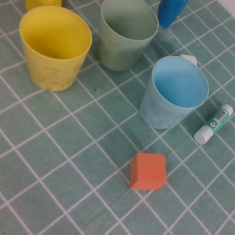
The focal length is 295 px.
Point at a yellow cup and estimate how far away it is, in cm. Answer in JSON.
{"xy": [54, 46], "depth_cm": 39.3}
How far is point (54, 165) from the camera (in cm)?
35.4
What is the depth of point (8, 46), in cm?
39.9
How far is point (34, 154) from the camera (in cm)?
35.1
